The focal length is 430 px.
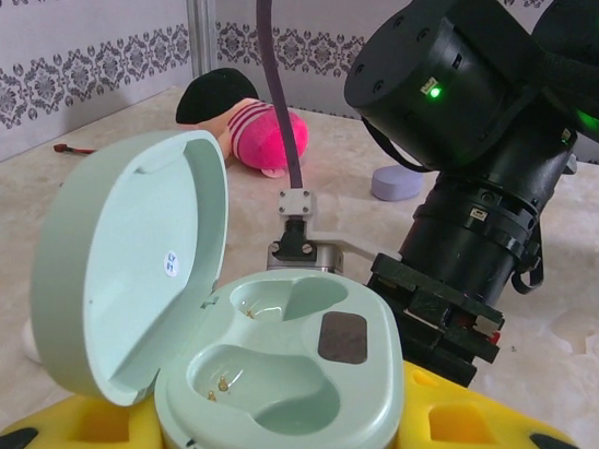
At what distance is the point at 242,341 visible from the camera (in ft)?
0.249

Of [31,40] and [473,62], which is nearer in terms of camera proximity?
[473,62]

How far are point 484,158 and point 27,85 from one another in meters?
0.555

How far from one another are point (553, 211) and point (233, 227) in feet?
1.136

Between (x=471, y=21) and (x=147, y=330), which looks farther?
(x=471, y=21)

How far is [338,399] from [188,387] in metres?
0.022

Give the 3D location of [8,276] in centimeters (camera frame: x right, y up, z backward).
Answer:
(-24.6, -4.4, -34.7)

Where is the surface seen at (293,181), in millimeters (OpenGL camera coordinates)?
(-4, 24, -249)

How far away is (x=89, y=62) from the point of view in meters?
0.607

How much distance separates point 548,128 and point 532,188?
31 millimetres

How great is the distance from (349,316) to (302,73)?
756mm

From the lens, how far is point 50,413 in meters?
0.064

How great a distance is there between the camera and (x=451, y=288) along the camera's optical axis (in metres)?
0.192

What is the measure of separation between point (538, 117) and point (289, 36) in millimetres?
622

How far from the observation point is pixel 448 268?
21.6cm

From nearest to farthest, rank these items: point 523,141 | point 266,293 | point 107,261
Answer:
point 107,261 → point 266,293 → point 523,141

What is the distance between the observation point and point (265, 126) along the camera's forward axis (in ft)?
1.609

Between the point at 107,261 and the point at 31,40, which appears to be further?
the point at 31,40

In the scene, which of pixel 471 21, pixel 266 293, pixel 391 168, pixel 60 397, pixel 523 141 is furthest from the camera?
pixel 391 168

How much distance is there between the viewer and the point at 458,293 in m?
0.191

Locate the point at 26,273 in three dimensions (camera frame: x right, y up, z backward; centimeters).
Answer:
(-23.2, -4.2, -35.1)

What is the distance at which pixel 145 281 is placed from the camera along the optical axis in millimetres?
81

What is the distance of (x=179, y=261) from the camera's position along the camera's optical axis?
0.311ft
